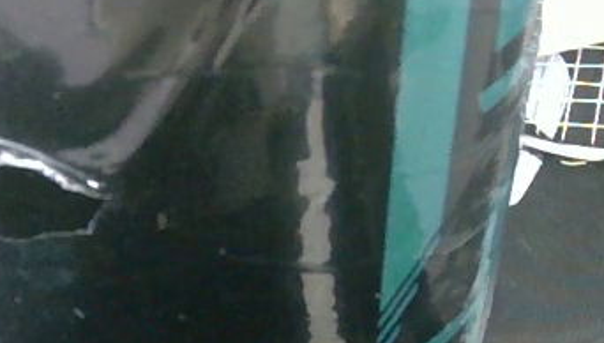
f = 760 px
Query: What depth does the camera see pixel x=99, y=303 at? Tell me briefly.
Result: Its depth is about 6.3 cm.
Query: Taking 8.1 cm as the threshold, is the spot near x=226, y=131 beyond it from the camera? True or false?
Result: False.
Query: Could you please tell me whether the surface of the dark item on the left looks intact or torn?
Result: It looks torn or broken.
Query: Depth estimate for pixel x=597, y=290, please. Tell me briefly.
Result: It's about 26.7 cm away.
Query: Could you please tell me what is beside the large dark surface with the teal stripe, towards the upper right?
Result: A white grid-like object is to the right of the dark surface with the teal stripe.
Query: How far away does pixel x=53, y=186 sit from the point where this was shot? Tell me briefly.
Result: Its depth is about 5.9 cm.
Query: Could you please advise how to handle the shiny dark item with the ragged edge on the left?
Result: Grip it gently away from the ragged edge so that it doesn't get damaged further.
